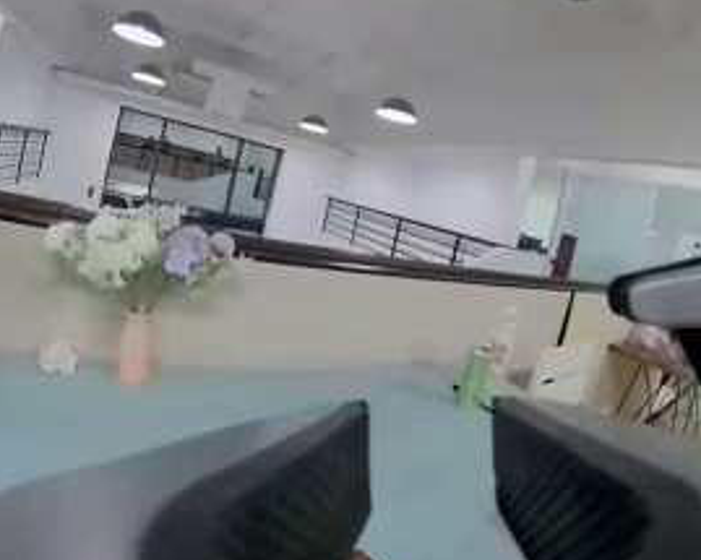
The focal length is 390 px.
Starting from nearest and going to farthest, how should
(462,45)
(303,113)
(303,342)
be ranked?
1. (303,342)
2. (462,45)
3. (303,113)

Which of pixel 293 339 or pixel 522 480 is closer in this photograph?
pixel 522 480

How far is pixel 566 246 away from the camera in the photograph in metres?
3.67

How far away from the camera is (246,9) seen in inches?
169.33

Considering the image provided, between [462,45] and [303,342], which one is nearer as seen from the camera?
[303,342]

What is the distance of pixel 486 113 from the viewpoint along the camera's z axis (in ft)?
14.73

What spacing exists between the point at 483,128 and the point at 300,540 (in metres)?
5.19

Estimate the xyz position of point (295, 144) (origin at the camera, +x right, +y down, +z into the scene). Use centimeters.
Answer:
(-100.0, -233.5, 657.5)

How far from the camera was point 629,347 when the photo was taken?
5.502 ft

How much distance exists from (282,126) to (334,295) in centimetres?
636.1

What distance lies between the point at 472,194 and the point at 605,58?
2.48 meters

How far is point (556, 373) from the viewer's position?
3.840 feet

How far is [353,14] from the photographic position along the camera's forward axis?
408.5cm

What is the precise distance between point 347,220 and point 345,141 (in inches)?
55.46

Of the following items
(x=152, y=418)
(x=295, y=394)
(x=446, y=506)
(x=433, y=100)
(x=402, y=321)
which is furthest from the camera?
(x=433, y=100)

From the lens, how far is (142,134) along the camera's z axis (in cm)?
629.4

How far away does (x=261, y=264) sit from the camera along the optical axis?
0.79 metres

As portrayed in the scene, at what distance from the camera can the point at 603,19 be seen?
291.9 centimetres

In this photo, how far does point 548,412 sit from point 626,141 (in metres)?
4.24

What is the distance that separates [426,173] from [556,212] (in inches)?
81.00

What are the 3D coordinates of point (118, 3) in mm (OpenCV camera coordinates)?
(-3317, -3541, 4221)

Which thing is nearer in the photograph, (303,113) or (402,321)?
(402,321)

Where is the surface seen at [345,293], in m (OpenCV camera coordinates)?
(-0.012, 0.030, 0.902)
